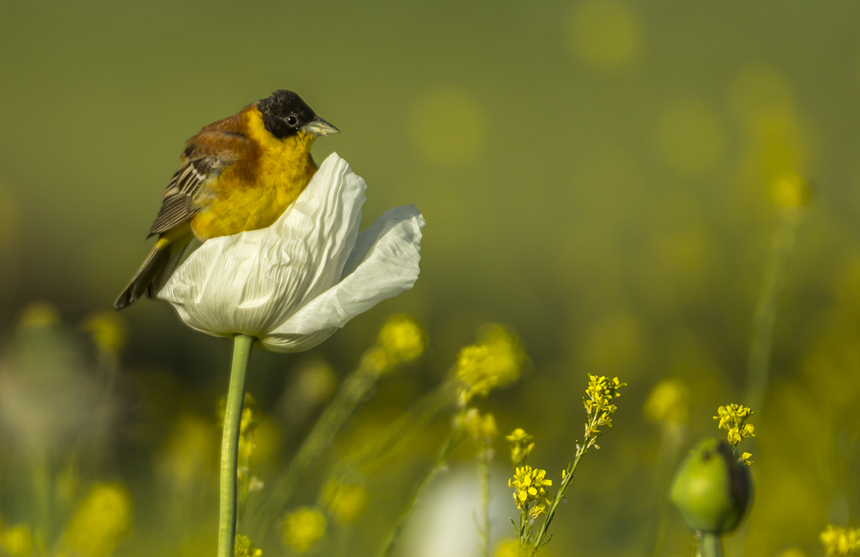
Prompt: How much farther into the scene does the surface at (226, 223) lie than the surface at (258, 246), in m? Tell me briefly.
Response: About 0.109 m.

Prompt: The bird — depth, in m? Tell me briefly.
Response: Roughly 0.512 m from the viewpoint.

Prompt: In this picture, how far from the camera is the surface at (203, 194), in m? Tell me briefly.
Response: The surface at (203, 194) sits about 0.508 m away.

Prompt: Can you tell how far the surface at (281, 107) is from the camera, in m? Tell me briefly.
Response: Roughly 0.522 m.

